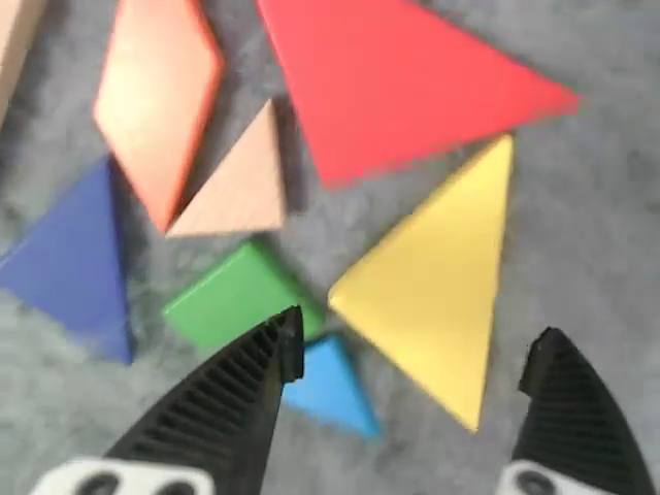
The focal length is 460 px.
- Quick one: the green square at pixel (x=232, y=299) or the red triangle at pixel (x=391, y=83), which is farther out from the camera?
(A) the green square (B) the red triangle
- (A)
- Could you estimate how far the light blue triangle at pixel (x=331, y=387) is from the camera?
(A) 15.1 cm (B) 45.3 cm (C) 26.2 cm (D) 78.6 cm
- (A)
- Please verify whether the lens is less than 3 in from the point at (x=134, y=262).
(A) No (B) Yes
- (A)
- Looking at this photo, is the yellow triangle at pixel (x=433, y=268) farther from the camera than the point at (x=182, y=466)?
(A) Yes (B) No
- (A)
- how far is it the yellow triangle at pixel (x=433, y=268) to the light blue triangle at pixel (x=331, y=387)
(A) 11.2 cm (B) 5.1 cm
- (B)
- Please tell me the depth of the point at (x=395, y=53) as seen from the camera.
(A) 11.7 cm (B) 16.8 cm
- (A)
